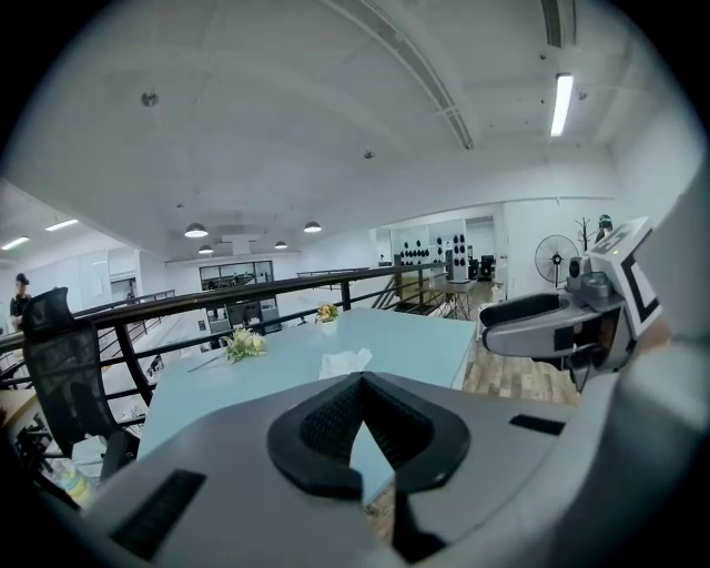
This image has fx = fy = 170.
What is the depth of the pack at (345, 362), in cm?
45.7
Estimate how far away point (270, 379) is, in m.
0.41
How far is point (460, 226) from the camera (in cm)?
434.9
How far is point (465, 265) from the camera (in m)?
4.45
